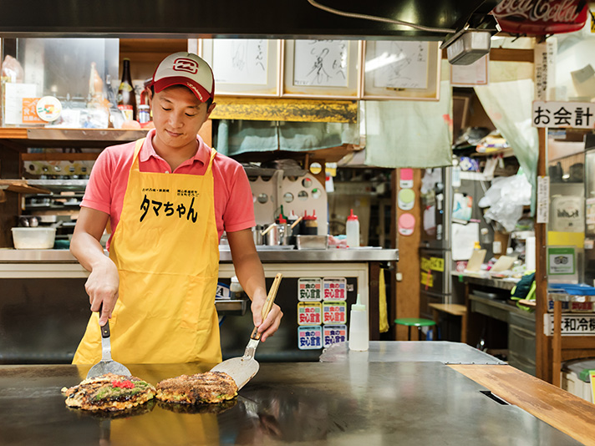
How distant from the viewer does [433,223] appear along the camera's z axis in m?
6.70

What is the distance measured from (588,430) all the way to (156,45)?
376cm

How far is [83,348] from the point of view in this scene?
165 centimetres

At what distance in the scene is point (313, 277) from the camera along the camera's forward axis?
10.5 feet

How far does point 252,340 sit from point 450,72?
3456 millimetres

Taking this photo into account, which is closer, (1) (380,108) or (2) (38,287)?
(2) (38,287)

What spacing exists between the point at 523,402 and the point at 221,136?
2918 mm

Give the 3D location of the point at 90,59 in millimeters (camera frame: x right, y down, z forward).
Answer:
(-1489, -1176, 3779)

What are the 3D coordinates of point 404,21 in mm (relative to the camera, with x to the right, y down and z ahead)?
(300, -565, 1488)

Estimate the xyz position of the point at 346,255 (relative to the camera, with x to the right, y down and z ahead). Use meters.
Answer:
(0.29, 0.19, 3.17)

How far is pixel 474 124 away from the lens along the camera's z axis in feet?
22.1

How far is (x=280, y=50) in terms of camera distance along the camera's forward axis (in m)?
3.64

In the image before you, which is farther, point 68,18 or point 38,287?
point 38,287

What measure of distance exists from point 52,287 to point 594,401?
341 cm

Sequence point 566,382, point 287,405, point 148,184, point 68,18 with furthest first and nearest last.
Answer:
1. point 566,382
2. point 148,184
3. point 68,18
4. point 287,405

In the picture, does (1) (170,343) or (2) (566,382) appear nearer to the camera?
(1) (170,343)

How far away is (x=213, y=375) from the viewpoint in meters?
1.31

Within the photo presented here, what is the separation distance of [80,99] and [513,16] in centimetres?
309

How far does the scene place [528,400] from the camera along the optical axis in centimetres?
127

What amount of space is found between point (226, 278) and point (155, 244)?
1.43m

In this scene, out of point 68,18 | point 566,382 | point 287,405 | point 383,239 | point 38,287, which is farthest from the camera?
point 383,239

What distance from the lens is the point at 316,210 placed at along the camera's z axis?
4274 millimetres

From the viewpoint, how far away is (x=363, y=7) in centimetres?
147
